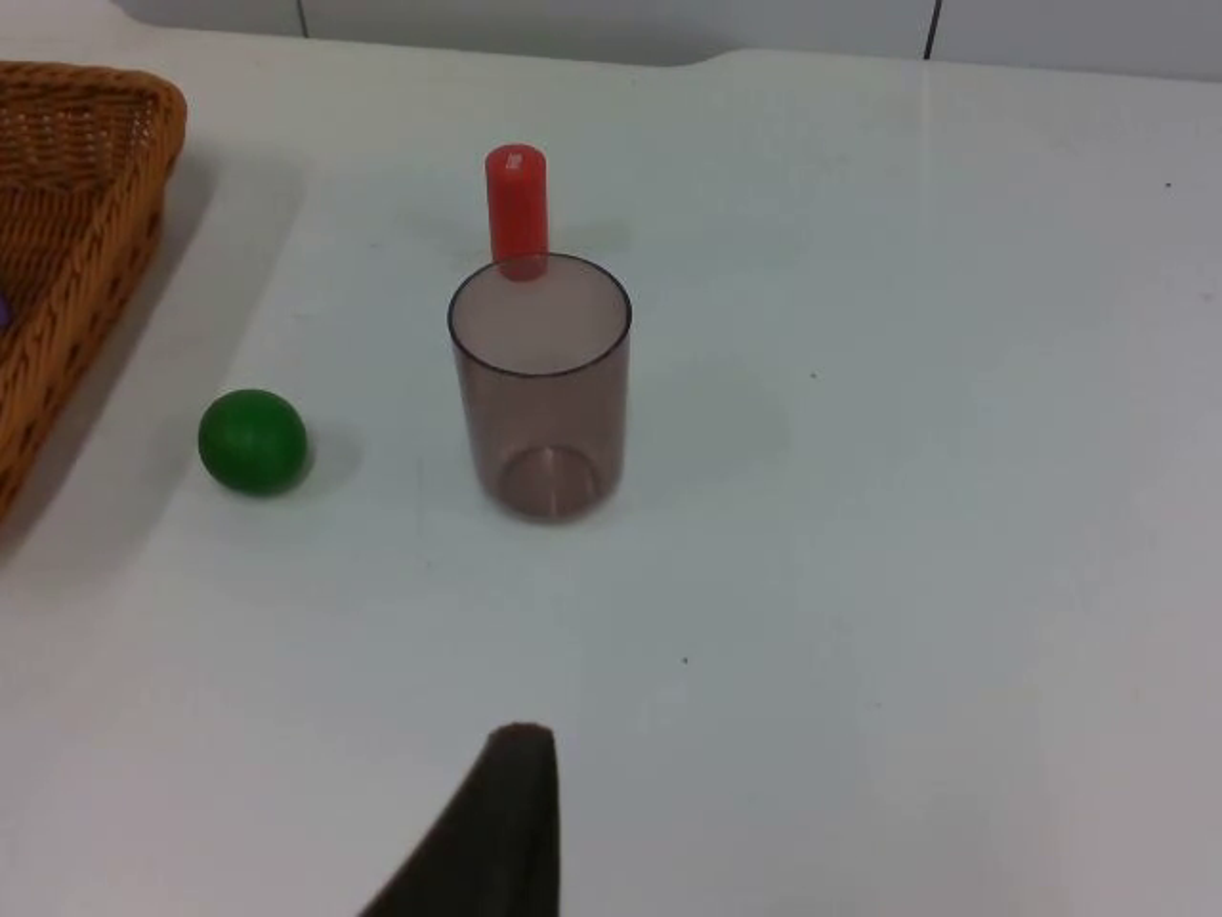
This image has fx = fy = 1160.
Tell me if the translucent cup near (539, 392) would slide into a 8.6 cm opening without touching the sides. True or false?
True
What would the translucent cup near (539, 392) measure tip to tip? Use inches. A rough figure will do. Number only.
4
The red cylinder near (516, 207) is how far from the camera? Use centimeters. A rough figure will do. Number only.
56
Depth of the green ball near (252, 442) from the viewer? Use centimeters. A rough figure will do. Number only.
48
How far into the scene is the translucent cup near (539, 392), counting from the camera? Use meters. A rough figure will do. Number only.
0.42
